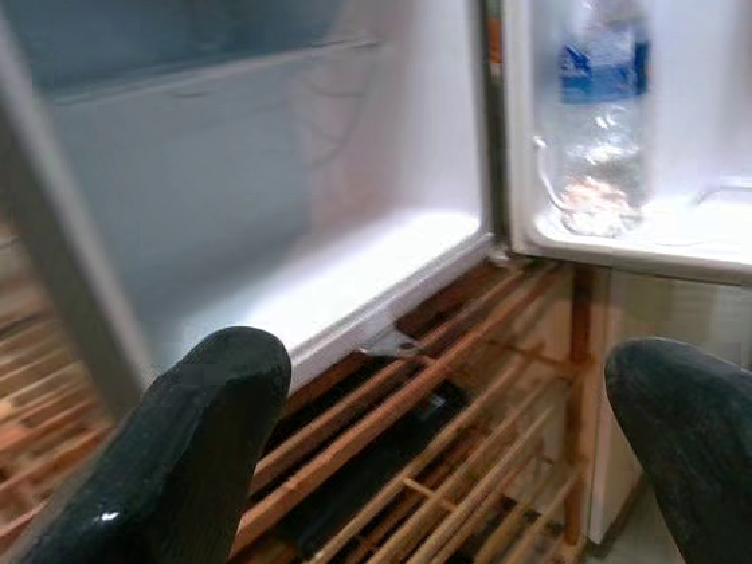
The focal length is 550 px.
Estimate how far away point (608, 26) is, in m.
0.337
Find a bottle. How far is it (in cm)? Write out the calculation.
Pixel: (599, 171)
Edges: (559, 105), (642, 107)
Size in the image = √((642 - 559)² + (107 - 105)²) = 83 px
Physical size ≈ 5.3 cm
Depth = focal length · physical size / size in the image = 550 · 5.3 / 83 = 35.1 cm
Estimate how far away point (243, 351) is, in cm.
8.9
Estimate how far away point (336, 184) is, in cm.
59.3
